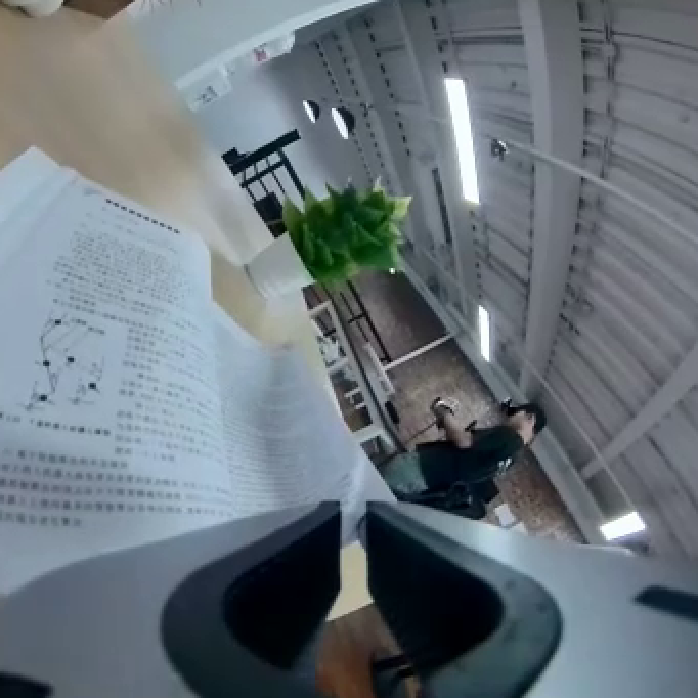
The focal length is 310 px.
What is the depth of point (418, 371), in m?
4.42
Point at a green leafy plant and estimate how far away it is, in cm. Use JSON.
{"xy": [344, 234], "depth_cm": 49.2}
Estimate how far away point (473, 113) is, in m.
2.71
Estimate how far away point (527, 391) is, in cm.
421.4
